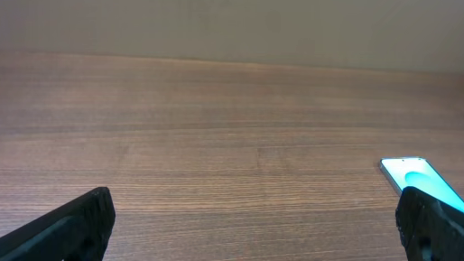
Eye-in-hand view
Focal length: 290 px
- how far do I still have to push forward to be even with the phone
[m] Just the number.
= 0.223
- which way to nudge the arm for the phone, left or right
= right
